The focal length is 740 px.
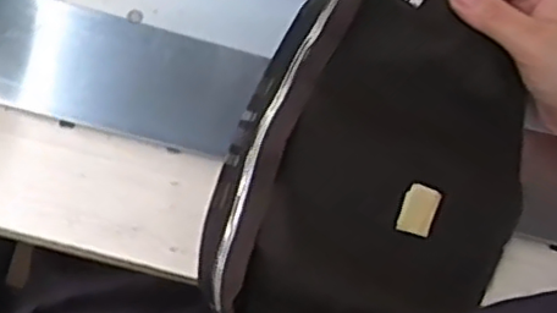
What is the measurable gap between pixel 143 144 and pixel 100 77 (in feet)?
0.160

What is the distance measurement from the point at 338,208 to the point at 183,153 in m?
0.094

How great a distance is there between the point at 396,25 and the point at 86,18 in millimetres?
185

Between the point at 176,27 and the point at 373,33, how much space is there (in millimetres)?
118

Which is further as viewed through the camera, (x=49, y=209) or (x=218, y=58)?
(x=218, y=58)

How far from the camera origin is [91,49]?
1.436 ft

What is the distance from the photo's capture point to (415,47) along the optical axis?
443 millimetres

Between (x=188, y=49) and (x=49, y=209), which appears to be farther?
(x=188, y=49)

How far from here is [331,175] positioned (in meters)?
0.434

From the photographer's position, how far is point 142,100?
43.7 cm

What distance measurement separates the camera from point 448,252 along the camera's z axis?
43.9 centimetres

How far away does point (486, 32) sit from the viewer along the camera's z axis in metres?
0.436

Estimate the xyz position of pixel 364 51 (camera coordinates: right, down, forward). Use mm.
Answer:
(49, -61, 444)

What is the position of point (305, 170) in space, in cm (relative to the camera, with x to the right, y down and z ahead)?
(1.5, 0.8, 43.0)

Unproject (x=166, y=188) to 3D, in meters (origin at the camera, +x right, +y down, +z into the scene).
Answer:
(-0.065, 0.019, 0.430)

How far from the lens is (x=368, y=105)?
1.455ft

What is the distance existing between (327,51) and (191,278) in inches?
6.05

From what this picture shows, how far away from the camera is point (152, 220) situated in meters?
0.424

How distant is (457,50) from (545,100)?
5.5cm

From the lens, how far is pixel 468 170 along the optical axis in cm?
44.6
